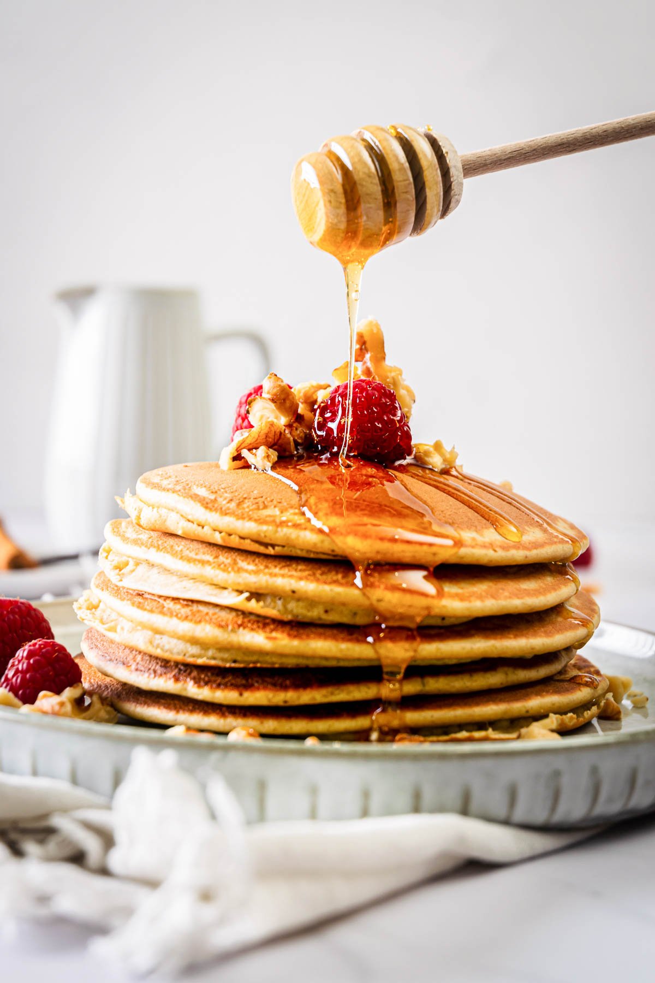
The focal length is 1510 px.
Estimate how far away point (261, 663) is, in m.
0.334
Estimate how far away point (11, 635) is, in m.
0.382
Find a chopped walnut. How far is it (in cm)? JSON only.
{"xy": [274, 425], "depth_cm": 36.7}
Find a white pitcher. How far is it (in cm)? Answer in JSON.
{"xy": [124, 400], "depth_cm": 57.9}
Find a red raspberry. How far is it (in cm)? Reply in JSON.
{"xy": [365, 422], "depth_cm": 36.7}
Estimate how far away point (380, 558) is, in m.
0.332
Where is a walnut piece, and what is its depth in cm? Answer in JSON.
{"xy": [73, 706], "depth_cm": 34.3}
